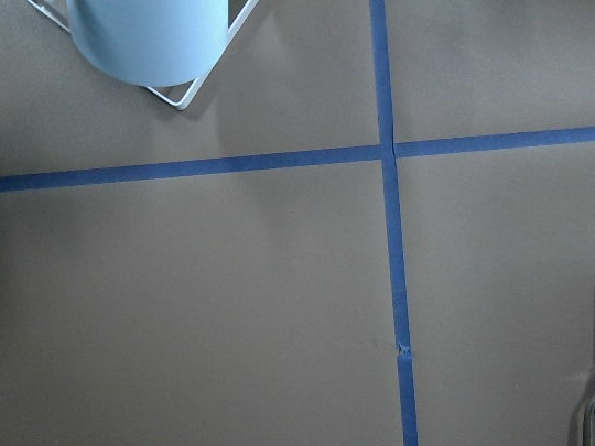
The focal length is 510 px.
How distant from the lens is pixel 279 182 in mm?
335

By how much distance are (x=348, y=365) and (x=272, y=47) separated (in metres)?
0.21

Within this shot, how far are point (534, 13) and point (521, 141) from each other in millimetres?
83

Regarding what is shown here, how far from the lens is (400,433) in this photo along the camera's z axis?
1.109 feet

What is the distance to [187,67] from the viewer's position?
234mm

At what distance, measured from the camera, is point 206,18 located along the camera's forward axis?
224 millimetres

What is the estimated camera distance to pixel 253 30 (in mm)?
334

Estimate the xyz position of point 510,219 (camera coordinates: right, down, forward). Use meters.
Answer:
(0.141, -0.002, 0.339)

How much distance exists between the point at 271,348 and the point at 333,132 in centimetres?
14.7

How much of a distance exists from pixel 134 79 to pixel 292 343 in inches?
7.49

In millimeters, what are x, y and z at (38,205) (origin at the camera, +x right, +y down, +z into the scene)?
(-167, -11, 331)

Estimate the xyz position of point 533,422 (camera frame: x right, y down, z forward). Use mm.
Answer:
(159, 134, 340)

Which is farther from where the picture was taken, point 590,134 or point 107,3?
point 590,134

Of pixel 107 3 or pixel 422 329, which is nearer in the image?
pixel 107 3

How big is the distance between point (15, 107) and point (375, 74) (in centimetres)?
23.2

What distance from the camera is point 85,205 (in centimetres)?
33.1

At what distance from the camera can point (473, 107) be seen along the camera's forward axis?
33.8 centimetres

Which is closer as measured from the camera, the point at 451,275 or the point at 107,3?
the point at 107,3

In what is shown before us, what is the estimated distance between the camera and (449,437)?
0.34m

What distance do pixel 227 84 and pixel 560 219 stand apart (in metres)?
0.24

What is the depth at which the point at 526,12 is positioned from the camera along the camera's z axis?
33.8cm
